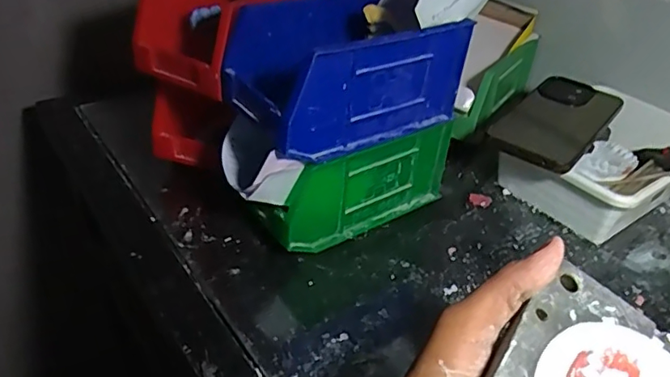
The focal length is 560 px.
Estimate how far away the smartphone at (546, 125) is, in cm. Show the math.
Edges: (486, 132), (623, 101)
Physical size across the line of sight ≈ 13.2 cm
Apparent size = sqrt((623 - 486)^2 + (132 - 101)^2) = 140 px
Depth = focal length * physical size / apparent size = 560 * 13.2 / 140 = 52.8 cm
